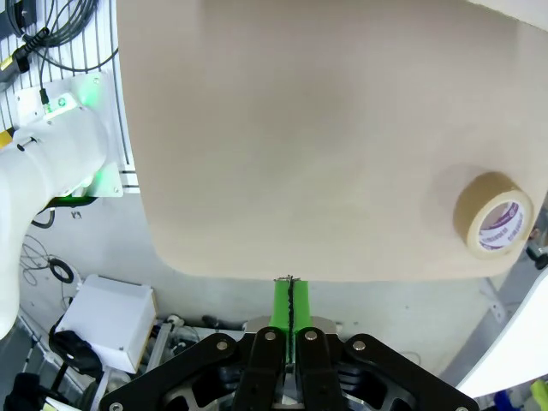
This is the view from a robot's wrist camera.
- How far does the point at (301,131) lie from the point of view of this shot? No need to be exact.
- Close to 336 mm.
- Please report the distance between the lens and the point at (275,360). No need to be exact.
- 89 mm, roughly.
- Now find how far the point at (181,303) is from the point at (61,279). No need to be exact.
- Just about 958 mm.
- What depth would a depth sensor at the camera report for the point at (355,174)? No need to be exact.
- Depth: 360 mm.
